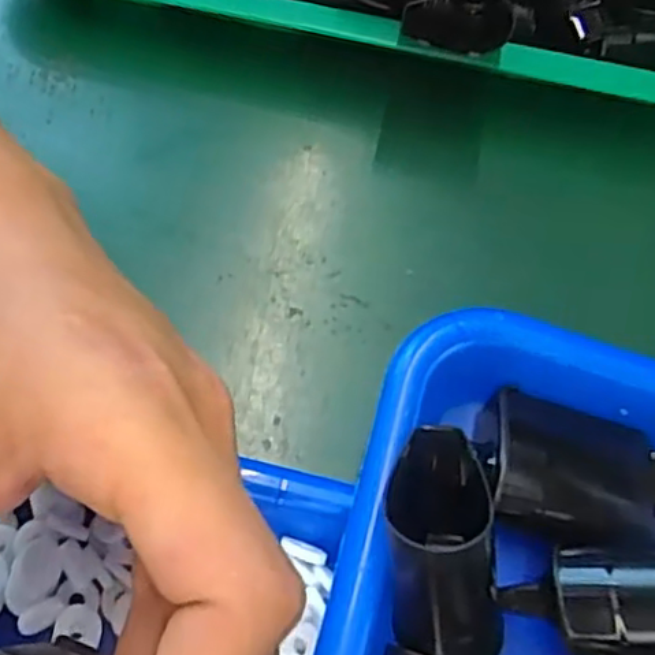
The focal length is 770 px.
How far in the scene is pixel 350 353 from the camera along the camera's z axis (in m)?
0.283

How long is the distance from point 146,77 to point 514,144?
0.157 meters

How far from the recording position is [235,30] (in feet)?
1.074

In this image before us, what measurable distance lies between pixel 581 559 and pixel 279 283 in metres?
0.135

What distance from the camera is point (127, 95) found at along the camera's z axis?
0.315 meters

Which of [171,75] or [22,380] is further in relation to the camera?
[171,75]

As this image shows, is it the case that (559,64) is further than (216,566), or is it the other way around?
(559,64)

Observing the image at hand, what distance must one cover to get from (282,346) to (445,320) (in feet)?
0.242

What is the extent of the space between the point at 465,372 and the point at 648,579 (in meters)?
0.063

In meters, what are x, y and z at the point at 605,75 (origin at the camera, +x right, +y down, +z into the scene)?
(0.104, -0.097, 0.299)

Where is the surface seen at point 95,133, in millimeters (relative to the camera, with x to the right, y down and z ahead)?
(-98, -82, 306)

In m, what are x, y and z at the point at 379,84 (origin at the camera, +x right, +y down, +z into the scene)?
(0.022, -0.105, 0.324)

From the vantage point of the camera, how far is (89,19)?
1.077 feet

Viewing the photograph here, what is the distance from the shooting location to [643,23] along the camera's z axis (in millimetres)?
322

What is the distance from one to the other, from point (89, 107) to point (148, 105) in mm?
25

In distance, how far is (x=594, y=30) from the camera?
304 mm

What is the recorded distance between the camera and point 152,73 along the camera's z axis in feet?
1.050

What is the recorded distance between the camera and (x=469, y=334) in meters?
0.224

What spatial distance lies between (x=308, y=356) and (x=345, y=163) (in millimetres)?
83

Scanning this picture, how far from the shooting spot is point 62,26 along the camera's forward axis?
0.324m
